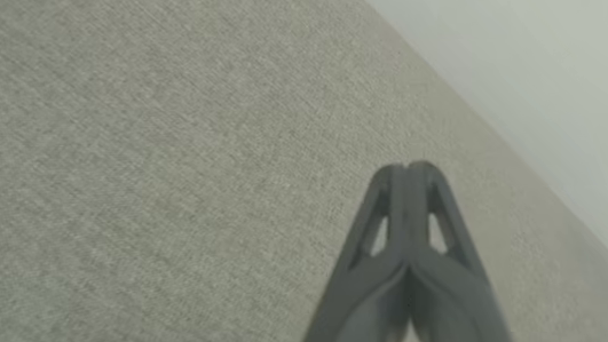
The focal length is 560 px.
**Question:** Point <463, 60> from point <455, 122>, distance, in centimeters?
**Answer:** 29.7 cm

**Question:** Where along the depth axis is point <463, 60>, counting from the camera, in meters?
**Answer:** 0.634 m

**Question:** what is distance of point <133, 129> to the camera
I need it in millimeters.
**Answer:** 214 mm

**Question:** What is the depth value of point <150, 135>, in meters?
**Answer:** 0.217 m

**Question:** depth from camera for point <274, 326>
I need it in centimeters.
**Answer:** 21.0 cm

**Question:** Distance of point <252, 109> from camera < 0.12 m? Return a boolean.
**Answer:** False

